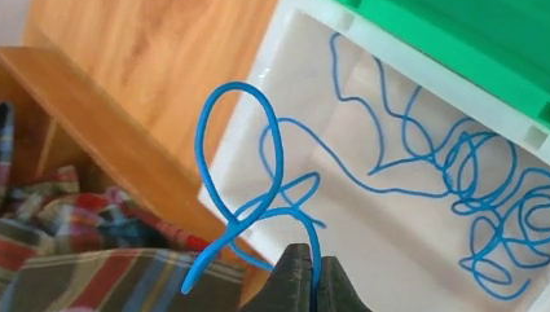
I want the one farther from the camera, pixel (485, 200) or pixel (181, 174).
1) pixel (181, 174) 2) pixel (485, 200)
1
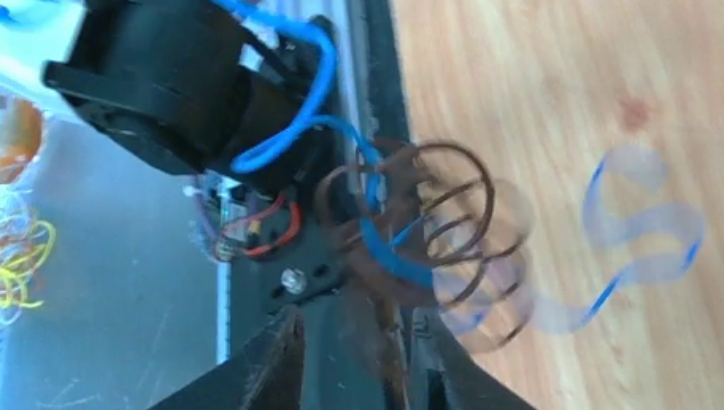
I want the one farther from the camera, pixel (397, 401) or pixel (723, 153).
1) pixel (723, 153) 2) pixel (397, 401)
2
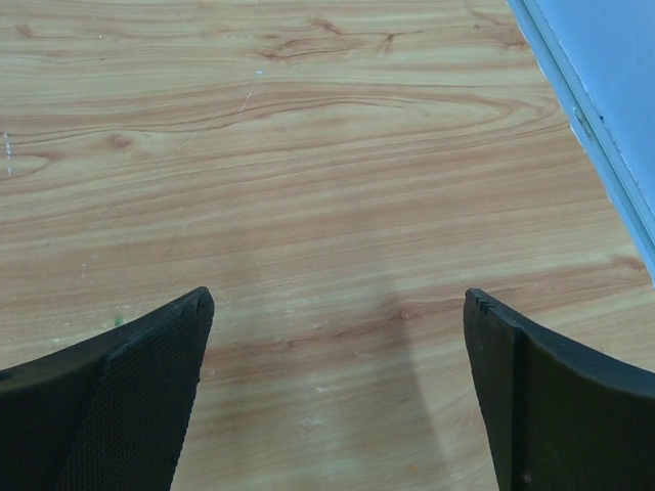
I want the one farther from the camera, pixel (548, 467) or pixel (624, 444).
1) pixel (624, 444) 2) pixel (548, 467)
2
